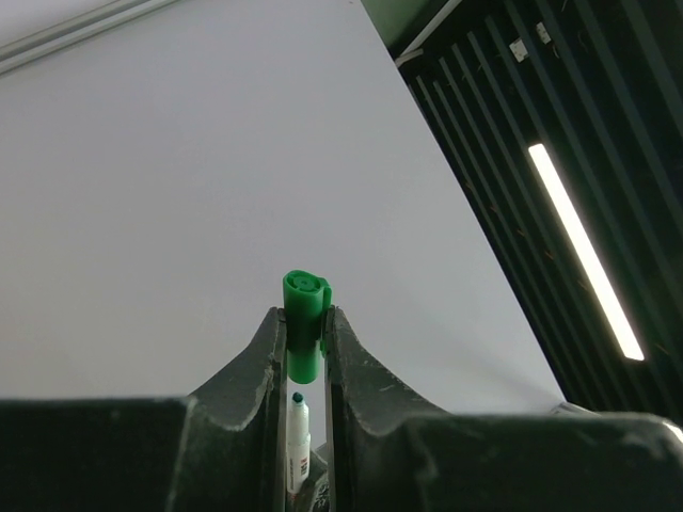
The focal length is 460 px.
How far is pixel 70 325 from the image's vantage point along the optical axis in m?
0.72

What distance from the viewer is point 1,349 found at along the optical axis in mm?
688

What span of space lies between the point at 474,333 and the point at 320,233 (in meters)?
0.35

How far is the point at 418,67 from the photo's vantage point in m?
3.06

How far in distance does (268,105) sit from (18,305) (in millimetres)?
531

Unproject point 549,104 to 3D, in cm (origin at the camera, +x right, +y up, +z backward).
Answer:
(103.7, 76.3, -238.3)

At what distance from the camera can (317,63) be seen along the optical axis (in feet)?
2.72

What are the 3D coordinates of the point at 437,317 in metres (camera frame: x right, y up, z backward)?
(0.177, -0.115, -0.877)

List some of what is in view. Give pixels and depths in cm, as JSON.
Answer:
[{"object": "cap", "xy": [307, 320], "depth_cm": 13.8}]

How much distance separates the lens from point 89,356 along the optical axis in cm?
72.2

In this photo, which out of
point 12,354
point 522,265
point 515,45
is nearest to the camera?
point 12,354

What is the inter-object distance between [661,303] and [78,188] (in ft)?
8.47

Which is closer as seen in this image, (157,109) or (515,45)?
(157,109)

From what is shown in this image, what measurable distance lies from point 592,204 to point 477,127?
0.79 m

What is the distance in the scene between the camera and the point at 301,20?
2.695 feet

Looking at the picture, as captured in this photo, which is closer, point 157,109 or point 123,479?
point 123,479

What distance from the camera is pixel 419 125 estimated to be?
0.88 m

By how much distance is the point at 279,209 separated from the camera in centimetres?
80.5
